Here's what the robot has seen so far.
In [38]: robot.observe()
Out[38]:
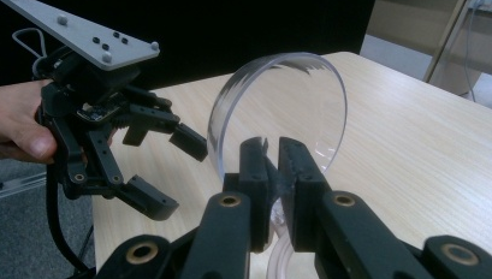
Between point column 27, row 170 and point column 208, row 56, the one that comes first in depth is point column 208, row 56.
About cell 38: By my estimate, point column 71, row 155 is 6.8 inches from the camera.
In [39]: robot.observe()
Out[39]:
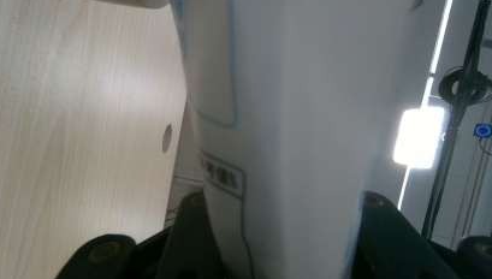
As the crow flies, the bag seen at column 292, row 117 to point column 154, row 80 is 12.6 inches.
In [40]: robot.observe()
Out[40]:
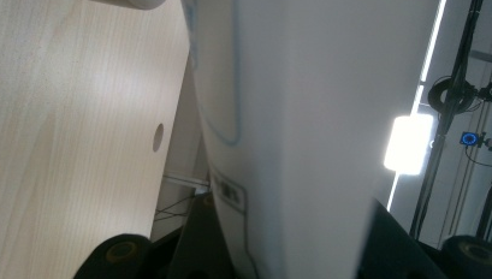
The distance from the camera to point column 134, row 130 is 12.7 inches.
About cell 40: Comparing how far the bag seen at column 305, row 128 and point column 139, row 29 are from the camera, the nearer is the bag seen at column 305, row 128.
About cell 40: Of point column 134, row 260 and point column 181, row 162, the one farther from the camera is point column 181, row 162.
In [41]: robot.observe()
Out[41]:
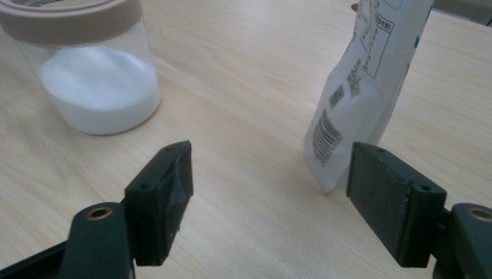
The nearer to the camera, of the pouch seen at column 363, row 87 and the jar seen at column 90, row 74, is the pouch.
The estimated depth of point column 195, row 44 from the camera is 11.8 inches.
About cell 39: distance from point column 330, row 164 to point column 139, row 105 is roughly 11.5 inches
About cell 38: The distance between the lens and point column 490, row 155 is 13.4 inches.
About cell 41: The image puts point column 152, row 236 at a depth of 2.7 inches.
